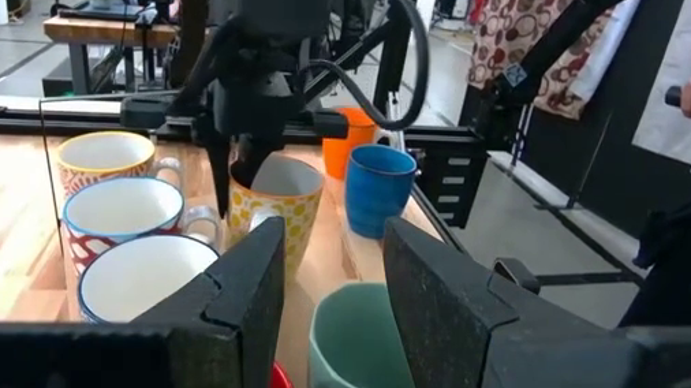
Guess the length of the blue mug at (381, 182). Report lengths in meters.
0.123 meters

Determine the physical width of the blue mug at (381, 182). Report lengths in meters.
0.081 meters

Which one is less deep in the scene, the teal-green mug at (359, 369) or the blue mug at (381, 182)?
the teal-green mug

